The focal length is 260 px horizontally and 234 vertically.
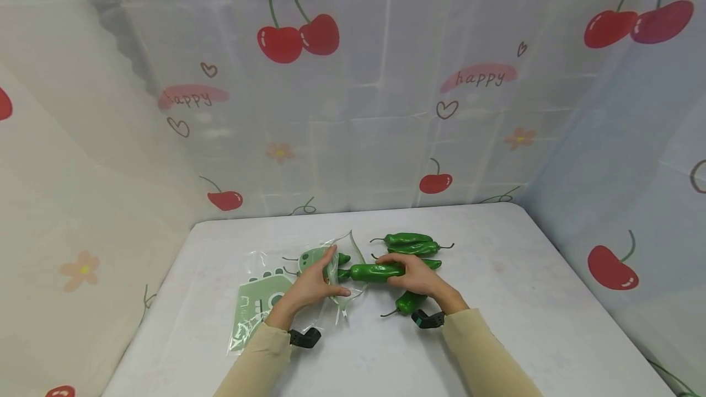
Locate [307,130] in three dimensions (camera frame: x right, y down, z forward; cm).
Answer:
(-10.1, -17.9, 62.3)

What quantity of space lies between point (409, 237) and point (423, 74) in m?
0.420

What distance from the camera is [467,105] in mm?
599

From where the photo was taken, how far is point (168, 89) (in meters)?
0.534

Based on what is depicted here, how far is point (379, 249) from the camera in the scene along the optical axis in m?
0.685

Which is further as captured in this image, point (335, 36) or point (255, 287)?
point (255, 287)

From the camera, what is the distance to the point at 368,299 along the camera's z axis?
0.595 metres

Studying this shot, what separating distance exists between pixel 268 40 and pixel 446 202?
65.9 cm

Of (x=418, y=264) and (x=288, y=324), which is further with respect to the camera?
(x=418, y=264)

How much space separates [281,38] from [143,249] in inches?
24.12

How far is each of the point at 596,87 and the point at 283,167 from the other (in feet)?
2.418

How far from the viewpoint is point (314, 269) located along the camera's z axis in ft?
1.753

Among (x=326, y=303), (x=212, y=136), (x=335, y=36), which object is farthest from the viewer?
(x=212, y=136)

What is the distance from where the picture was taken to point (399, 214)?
2.735 feet

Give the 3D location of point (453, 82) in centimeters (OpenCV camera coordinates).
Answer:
(21.6, -27.2, 55.3)

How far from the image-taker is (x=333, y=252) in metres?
0.598

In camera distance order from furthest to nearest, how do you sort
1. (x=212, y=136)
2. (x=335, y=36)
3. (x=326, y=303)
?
(x=212, y=136) → (x=326, y=303) → (x=335, y=36)

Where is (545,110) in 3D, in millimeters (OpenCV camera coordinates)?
(447, -225, 605)

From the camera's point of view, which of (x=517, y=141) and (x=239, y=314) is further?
(x=517, y=141)

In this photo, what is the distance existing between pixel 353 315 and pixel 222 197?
0.504 metres

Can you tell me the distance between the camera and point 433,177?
746mm

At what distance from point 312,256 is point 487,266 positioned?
428mm

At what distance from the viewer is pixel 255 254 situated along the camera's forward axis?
69.7 centimetres
